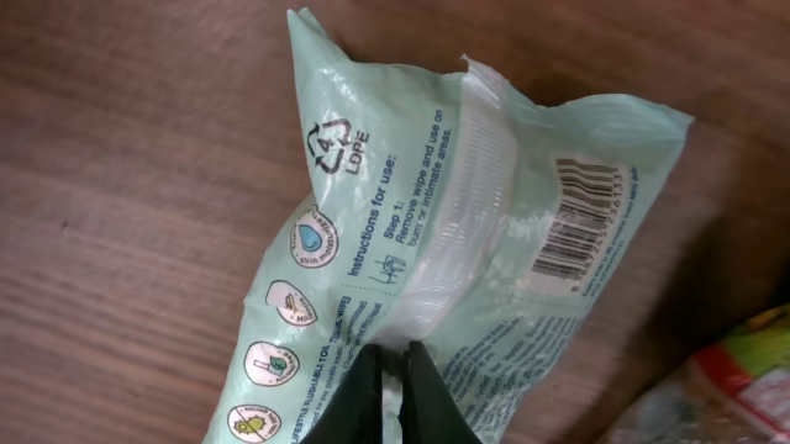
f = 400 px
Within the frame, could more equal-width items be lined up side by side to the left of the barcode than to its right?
yes
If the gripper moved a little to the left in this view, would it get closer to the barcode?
no
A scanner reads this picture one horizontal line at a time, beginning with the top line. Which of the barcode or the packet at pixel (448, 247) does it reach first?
the barcode
